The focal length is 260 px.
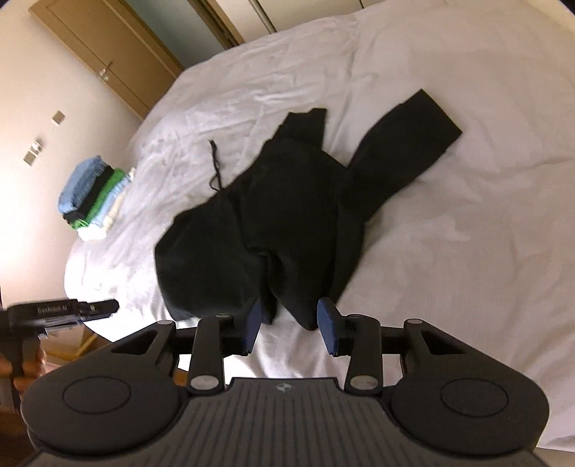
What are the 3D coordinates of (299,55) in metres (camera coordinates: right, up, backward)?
(0.053, 0.750, -0.886)

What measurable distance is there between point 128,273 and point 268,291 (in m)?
0.52

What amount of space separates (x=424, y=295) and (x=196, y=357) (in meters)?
0.38

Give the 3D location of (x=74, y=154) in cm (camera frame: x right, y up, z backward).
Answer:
(-159.0, 66.2, -146.3)

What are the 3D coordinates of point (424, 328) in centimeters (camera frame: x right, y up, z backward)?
(4.8, -3.0, -8.2)

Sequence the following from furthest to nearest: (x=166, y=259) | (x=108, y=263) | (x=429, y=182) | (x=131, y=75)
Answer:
(x=131, y=75) → (x=108, y=263) → (x=166, y=259) → (x=429, y=182)

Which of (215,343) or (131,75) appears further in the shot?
(131,75)

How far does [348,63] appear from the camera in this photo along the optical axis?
72.2 cm

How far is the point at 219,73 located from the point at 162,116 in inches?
14.25

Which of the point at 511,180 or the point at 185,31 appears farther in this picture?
the point at 185,31

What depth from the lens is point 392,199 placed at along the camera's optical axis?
0.46 m

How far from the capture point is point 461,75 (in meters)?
0.43

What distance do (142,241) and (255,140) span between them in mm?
467

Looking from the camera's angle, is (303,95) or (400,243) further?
(303,95)

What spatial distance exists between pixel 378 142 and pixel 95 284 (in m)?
1.00

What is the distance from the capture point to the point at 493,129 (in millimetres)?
399

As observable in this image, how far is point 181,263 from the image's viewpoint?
605 millimetres

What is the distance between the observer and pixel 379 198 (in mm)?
464

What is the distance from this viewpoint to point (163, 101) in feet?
4.25

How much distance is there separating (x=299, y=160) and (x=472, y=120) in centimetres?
40.7

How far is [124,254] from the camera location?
789 mm

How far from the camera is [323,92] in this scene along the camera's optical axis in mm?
699

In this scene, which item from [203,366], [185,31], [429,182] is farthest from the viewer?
[185,31]
